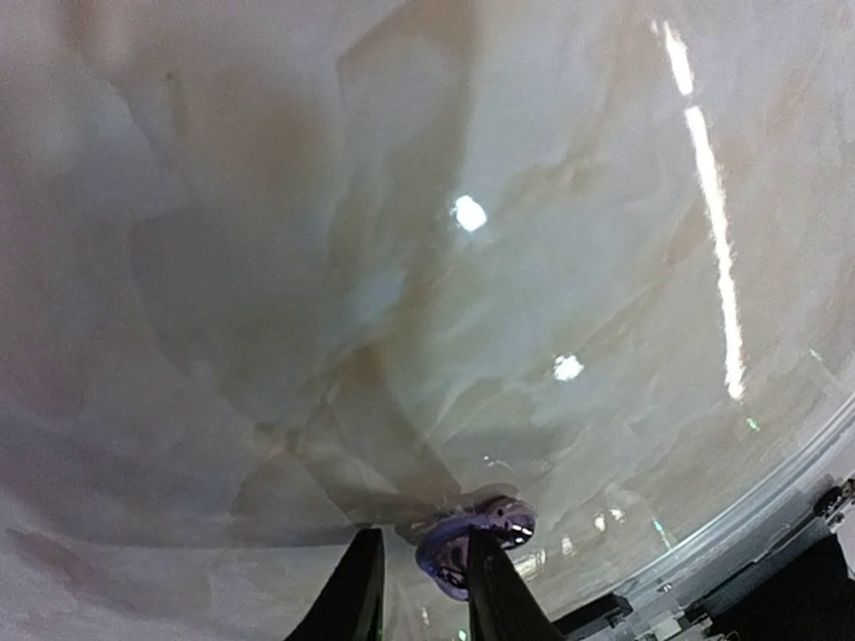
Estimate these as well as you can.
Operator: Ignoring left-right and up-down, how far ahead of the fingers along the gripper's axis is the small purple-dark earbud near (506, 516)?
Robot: 0.4 inches
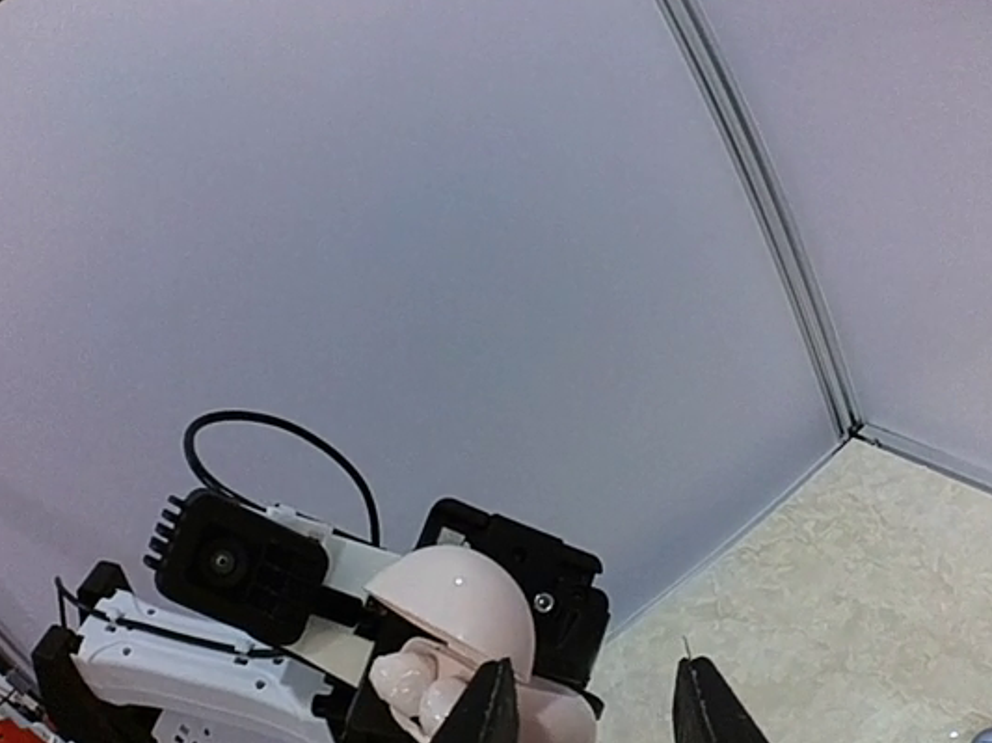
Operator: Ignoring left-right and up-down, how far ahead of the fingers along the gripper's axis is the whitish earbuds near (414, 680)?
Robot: 0.3 inches
